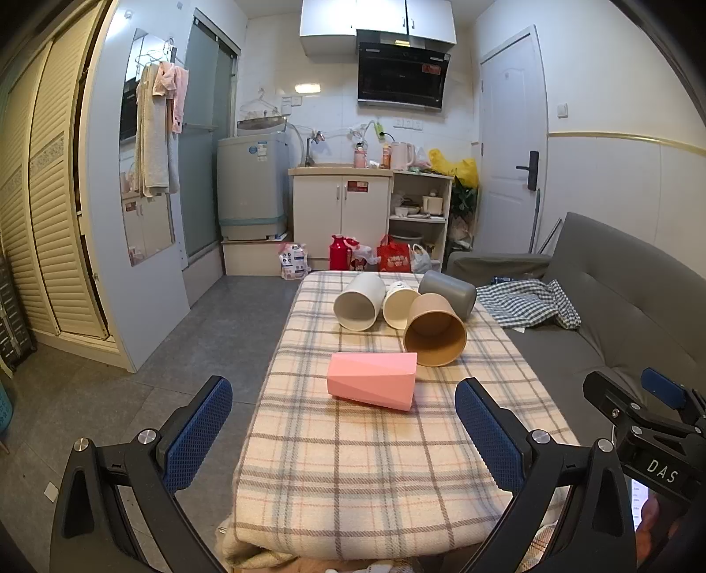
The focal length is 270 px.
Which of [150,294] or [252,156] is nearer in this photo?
[150,294]

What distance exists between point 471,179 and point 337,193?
108.6 centimetres

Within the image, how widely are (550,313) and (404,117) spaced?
1965mm

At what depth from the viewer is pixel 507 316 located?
851mm

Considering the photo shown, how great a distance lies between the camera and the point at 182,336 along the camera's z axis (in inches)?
49.51

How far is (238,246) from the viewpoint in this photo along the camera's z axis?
1.93m

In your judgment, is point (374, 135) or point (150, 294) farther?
point (374, 135)

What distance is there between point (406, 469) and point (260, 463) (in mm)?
142

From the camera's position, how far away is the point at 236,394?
94.0 centimetres

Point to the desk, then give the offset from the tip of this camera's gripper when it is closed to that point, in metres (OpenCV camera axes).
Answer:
(353,485), offset (0.009, 0.133, 0.077)

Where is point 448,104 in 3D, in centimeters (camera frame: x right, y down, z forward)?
(92.7, -174.0, 178.7)

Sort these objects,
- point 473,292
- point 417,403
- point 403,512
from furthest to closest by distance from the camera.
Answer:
point 473,292
point 417,403
point 403,512

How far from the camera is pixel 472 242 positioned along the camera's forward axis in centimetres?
217.8

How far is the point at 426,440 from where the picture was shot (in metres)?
0.25

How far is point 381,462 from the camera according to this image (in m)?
0.23

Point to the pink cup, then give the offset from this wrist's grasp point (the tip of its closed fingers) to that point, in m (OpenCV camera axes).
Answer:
(371, 381), offset (0.030, 0.049, 0.147)

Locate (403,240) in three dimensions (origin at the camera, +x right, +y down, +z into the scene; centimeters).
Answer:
(46.4, -47.5, 203.1)

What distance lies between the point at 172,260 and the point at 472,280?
1.54 metres

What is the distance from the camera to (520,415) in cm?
26.9
